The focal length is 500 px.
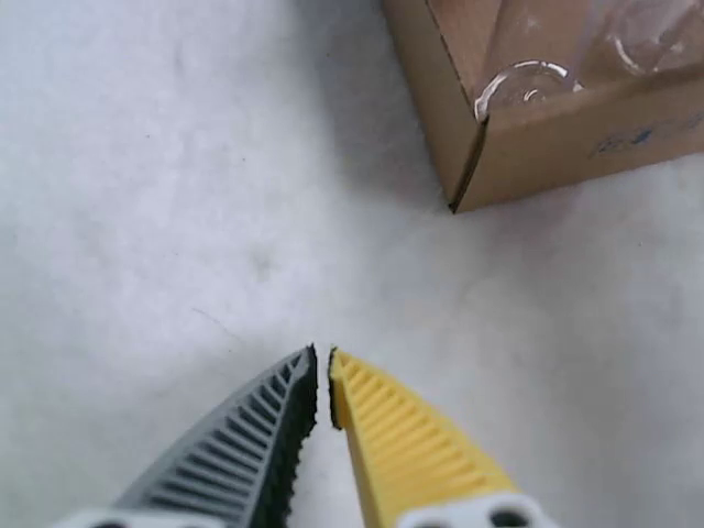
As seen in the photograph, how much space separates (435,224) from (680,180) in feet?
0.292

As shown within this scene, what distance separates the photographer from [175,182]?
189 millimetres

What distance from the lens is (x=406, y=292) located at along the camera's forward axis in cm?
17.3

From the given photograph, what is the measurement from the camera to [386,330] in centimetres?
17.1

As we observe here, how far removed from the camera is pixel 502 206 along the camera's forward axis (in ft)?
0.601

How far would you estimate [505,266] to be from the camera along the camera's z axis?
6.84 inches

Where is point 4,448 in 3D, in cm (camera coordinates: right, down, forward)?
(-11.9, 6.2, 16.9)

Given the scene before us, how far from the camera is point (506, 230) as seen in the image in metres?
0.177

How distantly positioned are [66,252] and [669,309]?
21.4cm

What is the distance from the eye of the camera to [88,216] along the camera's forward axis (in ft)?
0.617

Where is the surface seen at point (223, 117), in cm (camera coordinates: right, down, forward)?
(-5.1, -5.8, 19.5)

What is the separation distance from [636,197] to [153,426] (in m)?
0.187

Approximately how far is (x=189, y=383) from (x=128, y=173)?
0.277 ft

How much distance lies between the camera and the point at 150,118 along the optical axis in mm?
197

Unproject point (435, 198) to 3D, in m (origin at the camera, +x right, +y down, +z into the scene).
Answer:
(0.030, -0.025, 0.182)

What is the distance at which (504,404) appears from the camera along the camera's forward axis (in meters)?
0.162

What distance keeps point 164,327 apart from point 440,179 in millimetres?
114

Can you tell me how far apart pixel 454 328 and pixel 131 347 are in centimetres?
11.3
